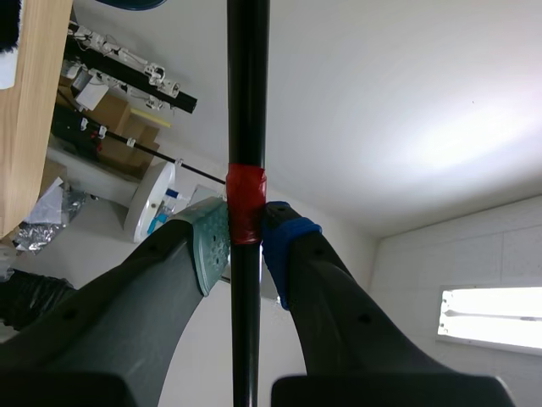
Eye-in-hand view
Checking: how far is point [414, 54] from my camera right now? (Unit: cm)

133.4

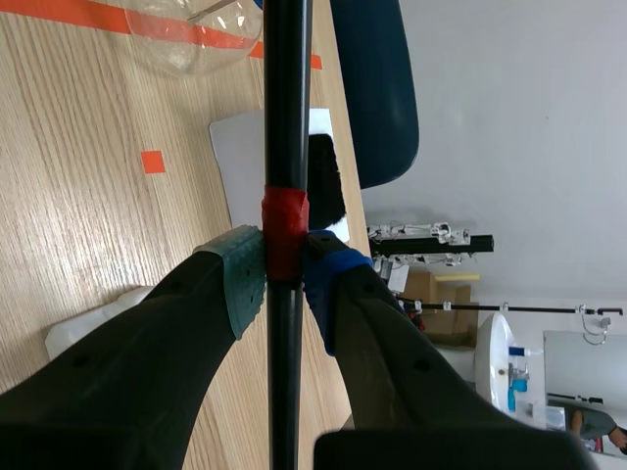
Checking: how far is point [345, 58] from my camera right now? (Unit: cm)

67.8

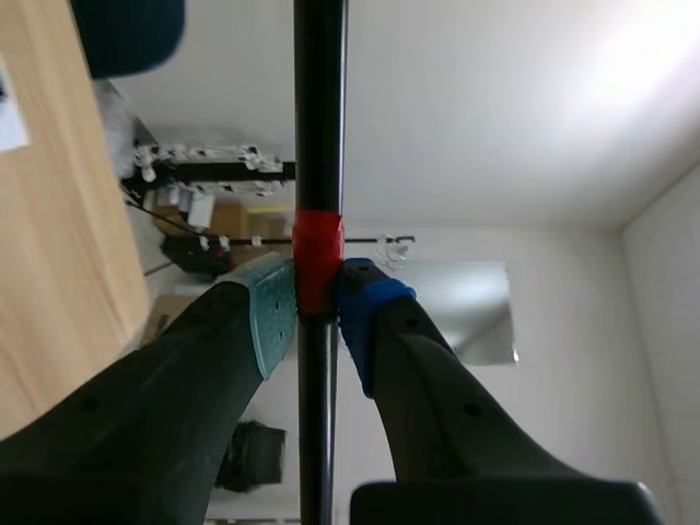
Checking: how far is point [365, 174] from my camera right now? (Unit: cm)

223.5

